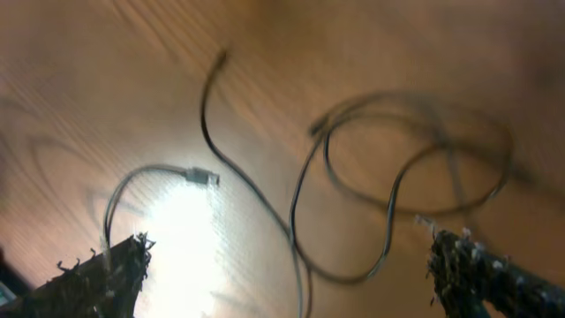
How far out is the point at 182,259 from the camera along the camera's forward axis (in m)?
0.385

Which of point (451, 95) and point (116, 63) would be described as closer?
point (451, 95)

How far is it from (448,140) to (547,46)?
0.494 ft

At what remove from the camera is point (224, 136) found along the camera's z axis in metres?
0.373

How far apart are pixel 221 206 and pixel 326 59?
23.0 cm

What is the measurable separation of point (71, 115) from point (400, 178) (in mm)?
448

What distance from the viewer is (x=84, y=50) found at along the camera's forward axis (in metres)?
0.391

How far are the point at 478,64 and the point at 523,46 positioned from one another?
5.2 cm

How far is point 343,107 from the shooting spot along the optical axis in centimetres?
35.5

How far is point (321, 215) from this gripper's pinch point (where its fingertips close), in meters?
0.276

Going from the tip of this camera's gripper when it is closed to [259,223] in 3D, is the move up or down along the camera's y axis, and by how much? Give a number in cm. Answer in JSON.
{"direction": "down", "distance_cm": 5.1}

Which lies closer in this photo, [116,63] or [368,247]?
[368,247]

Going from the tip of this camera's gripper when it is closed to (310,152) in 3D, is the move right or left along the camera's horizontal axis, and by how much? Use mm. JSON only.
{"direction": "right", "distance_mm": 39}

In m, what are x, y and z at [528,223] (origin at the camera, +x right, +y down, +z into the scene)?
(0.294, 0.079, 0.336)

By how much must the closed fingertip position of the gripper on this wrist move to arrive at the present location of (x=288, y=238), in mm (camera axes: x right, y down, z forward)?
(11, 69, 273)

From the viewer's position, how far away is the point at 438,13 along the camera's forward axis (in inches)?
13.37

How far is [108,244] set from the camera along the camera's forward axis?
397 millimetres

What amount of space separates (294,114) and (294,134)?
2.6cm

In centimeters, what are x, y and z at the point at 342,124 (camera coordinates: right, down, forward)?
(7.7, -4.0, 35.6)

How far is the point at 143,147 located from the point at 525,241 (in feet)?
1.613

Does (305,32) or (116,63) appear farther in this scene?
(116,63)

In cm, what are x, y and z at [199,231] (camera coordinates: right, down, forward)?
(-10.7, 9.9, 38.1)

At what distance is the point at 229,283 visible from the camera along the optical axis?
379mm

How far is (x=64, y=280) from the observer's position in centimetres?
6.4

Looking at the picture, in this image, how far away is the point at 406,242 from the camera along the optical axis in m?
0.352
